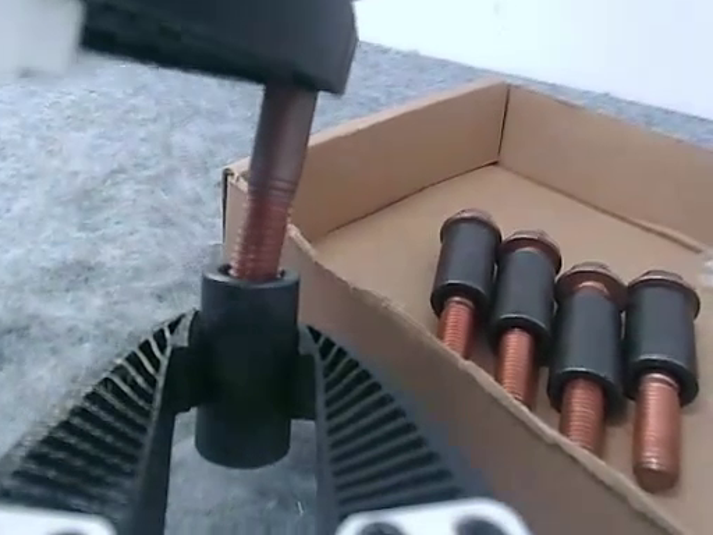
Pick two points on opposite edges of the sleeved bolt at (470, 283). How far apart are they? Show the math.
True span ≈ 1.7 cm
Edge pixels: (435, 277), (492, 287)
Span in pixels = √((492 − 435)² + (287 − 277)²) = 58 px
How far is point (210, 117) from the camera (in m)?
0.331
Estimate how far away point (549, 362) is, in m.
0.176
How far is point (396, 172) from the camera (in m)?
0.251
